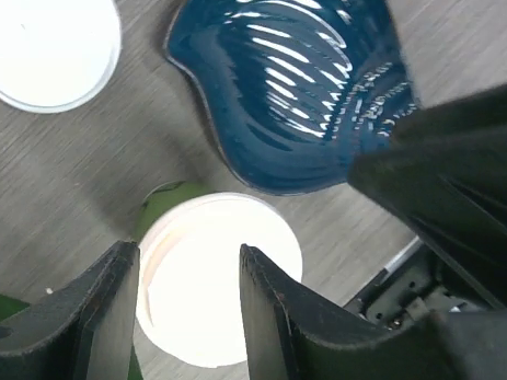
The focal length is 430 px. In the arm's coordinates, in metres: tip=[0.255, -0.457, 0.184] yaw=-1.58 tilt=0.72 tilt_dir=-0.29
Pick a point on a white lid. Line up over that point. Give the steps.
White lid: pixel (41, 22)
Spot straight below the gripper: (161, 218)
Error right in the image: about -0.054 m
Error up in the image: about 0.100 m
Image right, in the arm's axes = (cos(yaw), sin(yaw)) = (cos(-1.58), sin(-1.58)) = (-0.009, -1.000)
Image up, in the arm's axes = (-sin(yaw), cos(yaw)) = (1.000, -0.009)
Move = error right * image right + error up * image up = -0.054 * (-0.009, -1.000) + 0.100 * (1.000, -0.009) = (0.100, 0.053) m
New position = tip + move = (0.255, -0.457) + (0.100, 0.053) = (0.355, -0.404) m
Distance to move = sqrt(0.100^2 + 0.053^2) = 0.113 m
Lined up before moving (within 0.02 m)? 0.113 >= 0.02, so no
